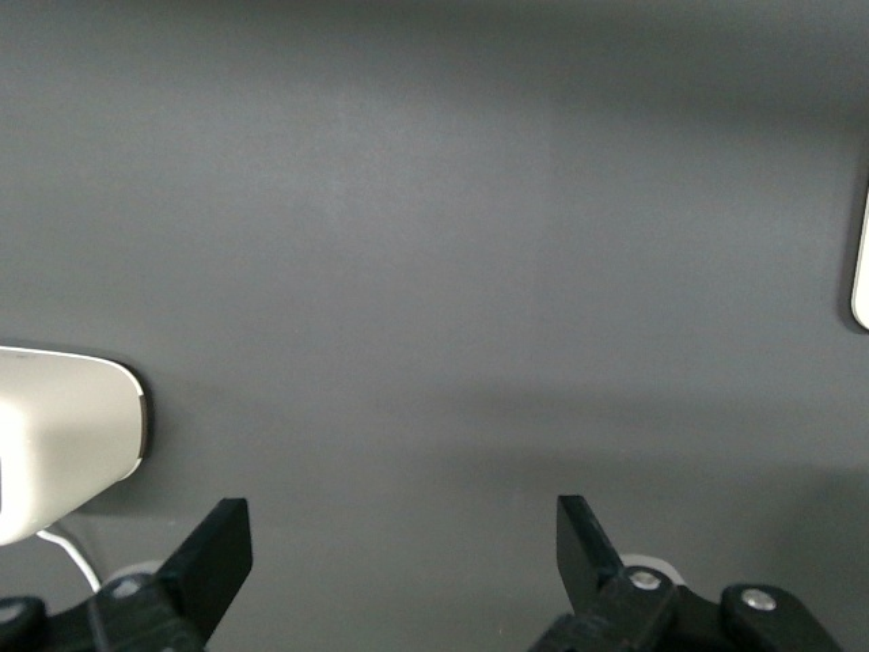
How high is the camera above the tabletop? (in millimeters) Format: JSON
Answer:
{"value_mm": 538}
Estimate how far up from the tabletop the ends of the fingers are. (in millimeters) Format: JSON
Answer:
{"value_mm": 385}
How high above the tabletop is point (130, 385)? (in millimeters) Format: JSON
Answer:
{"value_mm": 18}
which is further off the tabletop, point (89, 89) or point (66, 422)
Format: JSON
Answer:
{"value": "point (66, 422)"}
